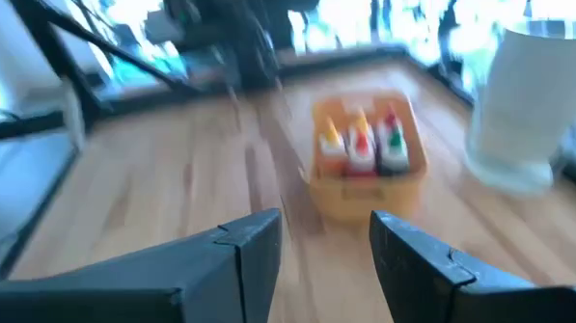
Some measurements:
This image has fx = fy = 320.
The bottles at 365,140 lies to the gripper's right.
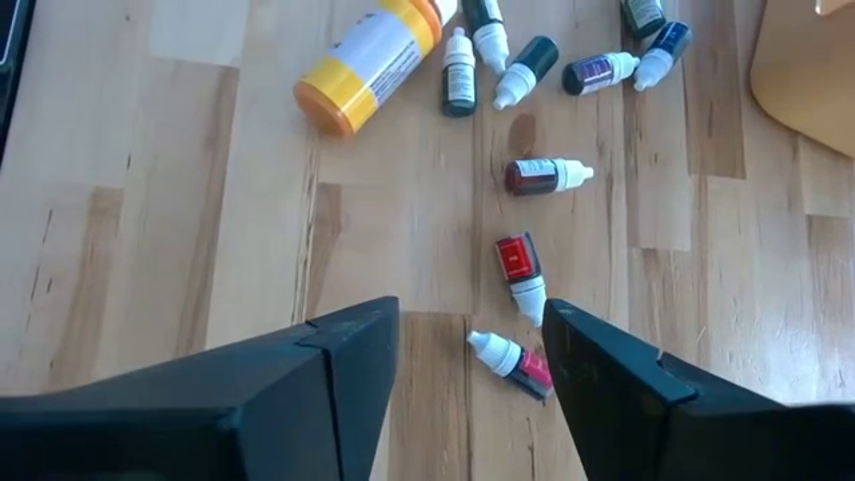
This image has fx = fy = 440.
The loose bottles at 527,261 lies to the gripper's right.
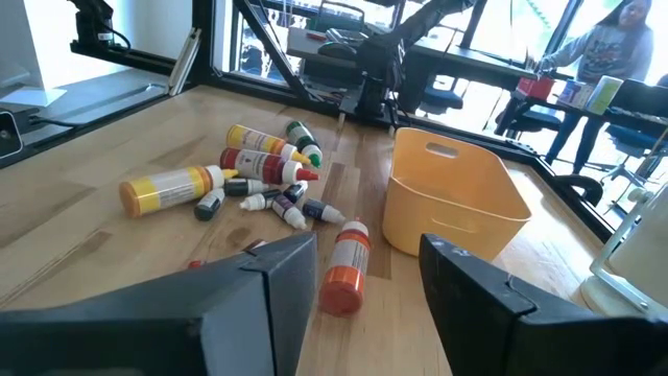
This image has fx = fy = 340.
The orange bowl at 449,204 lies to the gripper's right.
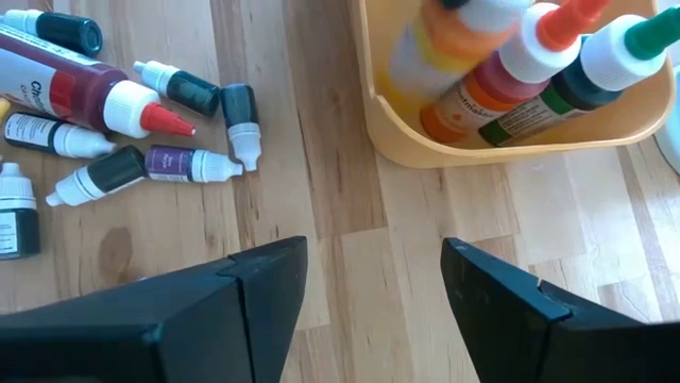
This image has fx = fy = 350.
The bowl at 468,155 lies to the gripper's right.
